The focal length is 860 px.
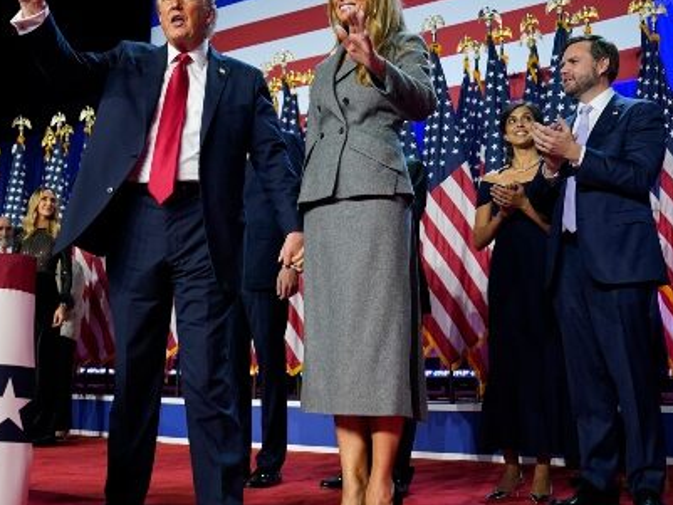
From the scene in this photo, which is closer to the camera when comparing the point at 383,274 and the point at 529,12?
the point at 383,274

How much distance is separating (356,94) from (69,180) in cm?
886

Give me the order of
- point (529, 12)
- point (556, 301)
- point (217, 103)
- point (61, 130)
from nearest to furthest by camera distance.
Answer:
point (217, 103) < point (556, 301) < point (529, 12) < point (61, 130)

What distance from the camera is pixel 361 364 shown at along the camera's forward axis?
86.0 inches

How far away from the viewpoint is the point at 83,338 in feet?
21.5

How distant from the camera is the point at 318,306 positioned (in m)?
2.29

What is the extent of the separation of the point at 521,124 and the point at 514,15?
4.00 metres

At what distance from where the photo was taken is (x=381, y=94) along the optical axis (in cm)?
226

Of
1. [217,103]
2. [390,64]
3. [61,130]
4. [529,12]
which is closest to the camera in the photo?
[390,64]

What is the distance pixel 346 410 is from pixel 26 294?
83 cm

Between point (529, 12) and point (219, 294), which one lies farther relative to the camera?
point (529, 12)

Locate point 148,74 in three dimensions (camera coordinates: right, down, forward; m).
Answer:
(-0.57, -0.53, 2.54)

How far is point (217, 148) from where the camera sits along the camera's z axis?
2478mm

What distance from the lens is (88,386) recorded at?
740 centimetres

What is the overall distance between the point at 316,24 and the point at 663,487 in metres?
6.12

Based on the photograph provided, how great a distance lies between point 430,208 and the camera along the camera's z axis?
533cm

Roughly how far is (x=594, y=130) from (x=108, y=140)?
5.44 ft

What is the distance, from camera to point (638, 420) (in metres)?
2.80

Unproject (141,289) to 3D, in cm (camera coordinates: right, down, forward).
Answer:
(-56, 11, 247)

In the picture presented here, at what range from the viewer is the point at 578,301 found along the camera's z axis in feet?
10.0

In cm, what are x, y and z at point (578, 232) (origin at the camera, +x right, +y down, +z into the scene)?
(81, -7, 295)

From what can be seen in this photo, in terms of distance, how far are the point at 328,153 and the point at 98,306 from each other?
4.66 meters

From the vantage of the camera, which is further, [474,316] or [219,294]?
[474,316]
